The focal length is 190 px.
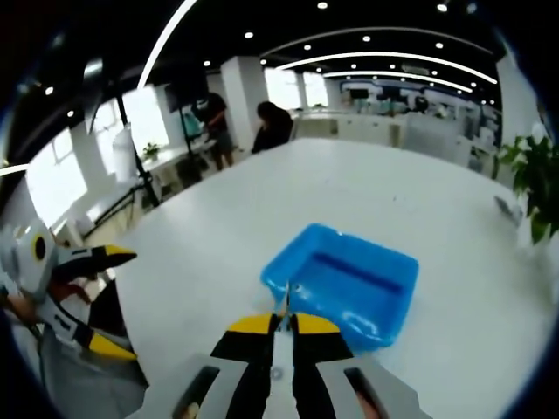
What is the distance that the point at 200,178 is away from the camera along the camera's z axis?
2.04 m

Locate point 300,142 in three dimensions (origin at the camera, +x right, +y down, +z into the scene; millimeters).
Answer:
(105, -467, 1000)

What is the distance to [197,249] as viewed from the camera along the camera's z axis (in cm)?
36.0

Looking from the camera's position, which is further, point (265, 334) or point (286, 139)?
point (286, 139)

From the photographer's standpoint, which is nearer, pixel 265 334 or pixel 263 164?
pixel 265 334

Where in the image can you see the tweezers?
(285,298)

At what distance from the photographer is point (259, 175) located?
64.5cm

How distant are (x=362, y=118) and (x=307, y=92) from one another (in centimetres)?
384.0

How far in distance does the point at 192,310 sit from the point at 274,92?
17.414ft

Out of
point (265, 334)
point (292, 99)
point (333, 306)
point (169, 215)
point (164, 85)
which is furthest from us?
point (292, 99)

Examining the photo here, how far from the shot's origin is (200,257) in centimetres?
33.9

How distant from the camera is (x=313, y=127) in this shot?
3275 millimetres

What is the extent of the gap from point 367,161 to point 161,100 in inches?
167.75

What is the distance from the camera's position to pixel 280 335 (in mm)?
199

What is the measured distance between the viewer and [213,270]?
30.5cm

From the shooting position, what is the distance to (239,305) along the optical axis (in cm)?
24.3

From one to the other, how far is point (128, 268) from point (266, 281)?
383 mm

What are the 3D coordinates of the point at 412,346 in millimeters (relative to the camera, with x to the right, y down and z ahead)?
(158, 150, 144)
